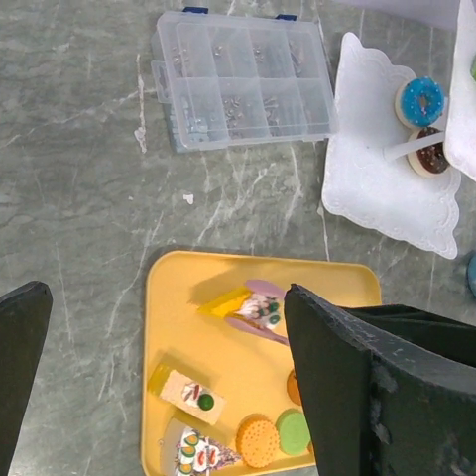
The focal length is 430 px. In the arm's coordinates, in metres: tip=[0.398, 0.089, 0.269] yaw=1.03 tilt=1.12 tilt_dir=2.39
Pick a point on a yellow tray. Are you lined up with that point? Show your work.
Yellow tray: pixel (243, 366)
Where the gripper would land if lowered vertically: (57, 308)
Gap right in the image ≈ 0.193 m
Gap up in the image ≈ -0.055 m
Image right, in the arm's axes = (cos(yaw), sin(yaw)) = (cos(1.03), sin(1.03)) = (0.515, 0.857)
Image up, in the arm's axes = (-sin(yaw), cos(yaw)) = (-0.857, 0.515)
Move = gap right · image right + gap up · image up = 0.193 · (0.515, 0.857) + (-0.055) · (-0.857, 0.515) = (0.147, 0.137) m
Goal = tip + move = (0.398, 0.089) + (0.147, 0.137) = (0.545, 0.226) m
Length of the move = √(0.147² + 0.137²) = 0.201 m
Lined up (within 0.02 m)? 0.201 ≥ 0.02, so no
